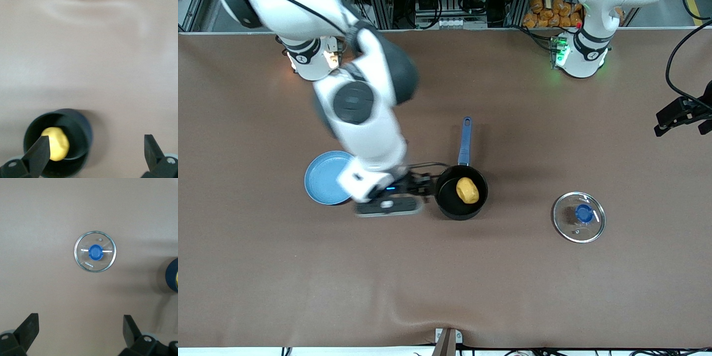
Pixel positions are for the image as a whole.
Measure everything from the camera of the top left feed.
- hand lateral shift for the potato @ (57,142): left by 4.9 in
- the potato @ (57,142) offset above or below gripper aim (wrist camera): down by 5.8 in
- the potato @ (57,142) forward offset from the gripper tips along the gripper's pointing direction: 10.3 in
